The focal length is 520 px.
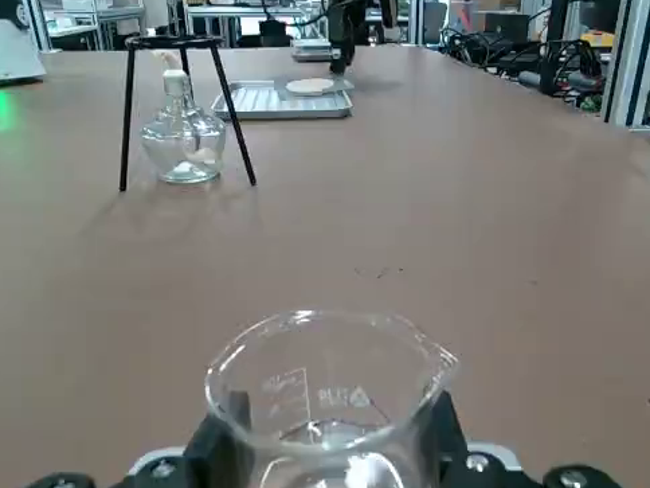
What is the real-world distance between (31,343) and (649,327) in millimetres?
321

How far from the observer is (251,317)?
0.946 feet

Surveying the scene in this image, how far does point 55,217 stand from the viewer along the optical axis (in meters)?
0.425

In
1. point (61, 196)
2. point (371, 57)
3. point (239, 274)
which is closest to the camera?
point (239, 274)

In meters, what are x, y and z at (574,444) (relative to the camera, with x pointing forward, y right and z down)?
(0.200, 0.099, 0.079)

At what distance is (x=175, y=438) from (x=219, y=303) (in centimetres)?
9.9

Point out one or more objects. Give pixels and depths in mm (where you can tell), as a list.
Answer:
- alcohol lamp (183, 133): 470 mm
- beaker (328, 428)

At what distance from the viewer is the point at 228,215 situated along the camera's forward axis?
420 mm

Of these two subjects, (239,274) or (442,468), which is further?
(239,274)

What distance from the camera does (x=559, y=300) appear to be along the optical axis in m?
0.293

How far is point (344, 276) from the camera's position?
0.327 metres

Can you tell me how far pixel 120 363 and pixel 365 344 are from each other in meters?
0.140

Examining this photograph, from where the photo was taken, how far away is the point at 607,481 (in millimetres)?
96

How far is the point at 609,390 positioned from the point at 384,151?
392 mm

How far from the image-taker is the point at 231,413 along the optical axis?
14.0 cm

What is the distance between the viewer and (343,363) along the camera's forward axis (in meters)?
0.177

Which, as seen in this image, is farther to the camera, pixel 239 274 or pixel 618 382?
pixel 239 274

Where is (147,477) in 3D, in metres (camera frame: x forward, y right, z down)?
(0.106, -0.035, 0.046)
